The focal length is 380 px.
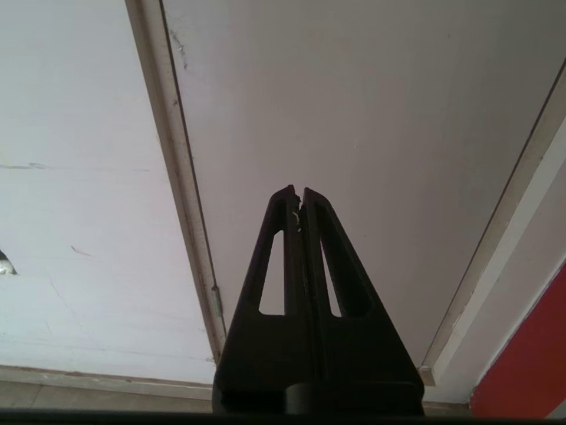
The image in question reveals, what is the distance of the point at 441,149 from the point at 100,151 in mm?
517

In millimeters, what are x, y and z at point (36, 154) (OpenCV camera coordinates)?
(-394, -93, 596)

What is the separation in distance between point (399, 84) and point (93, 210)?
0.538m

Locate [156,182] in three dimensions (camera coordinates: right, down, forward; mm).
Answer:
(-204, -49, 615)

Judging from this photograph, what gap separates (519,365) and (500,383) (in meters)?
0.092

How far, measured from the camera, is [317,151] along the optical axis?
59.6 centimetres

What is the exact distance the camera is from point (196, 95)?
0.548 meters

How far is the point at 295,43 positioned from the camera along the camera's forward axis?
0.493 meters

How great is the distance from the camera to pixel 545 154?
577mm

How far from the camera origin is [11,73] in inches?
20.05

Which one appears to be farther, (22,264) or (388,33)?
(22,264)

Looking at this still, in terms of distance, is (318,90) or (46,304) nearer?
(318,90)

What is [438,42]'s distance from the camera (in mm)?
484

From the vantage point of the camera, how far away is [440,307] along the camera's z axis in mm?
829

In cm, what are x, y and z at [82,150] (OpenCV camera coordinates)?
(-31.2, -9.7, 58.4)

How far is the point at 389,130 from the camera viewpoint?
0.566 meters

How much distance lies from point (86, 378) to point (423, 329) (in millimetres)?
963

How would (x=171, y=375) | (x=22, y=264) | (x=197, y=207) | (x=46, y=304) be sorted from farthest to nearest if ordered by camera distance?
(x=171, y=375)
(x=46, y=304)
(x=22, y=264)
(x=197, y=207)

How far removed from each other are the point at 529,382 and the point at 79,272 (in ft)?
3.013

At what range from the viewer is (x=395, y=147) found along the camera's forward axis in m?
0.585

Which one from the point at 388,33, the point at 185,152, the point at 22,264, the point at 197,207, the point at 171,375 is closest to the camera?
the point at 388,33

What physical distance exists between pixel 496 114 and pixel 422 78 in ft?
0.396

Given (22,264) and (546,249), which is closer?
(546,249)
